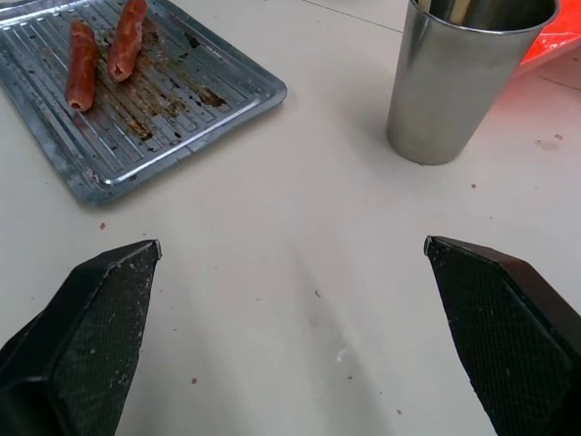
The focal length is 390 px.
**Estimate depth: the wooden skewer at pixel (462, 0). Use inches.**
roughly 8.1 in

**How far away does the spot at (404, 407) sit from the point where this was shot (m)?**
roughly 0.161 m

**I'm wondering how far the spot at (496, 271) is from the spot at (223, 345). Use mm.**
roughly 131 mm

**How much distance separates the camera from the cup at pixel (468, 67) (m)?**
roughly 0.189 m

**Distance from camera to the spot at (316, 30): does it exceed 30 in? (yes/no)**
no

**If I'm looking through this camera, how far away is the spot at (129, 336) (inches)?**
roughly 3.1 in

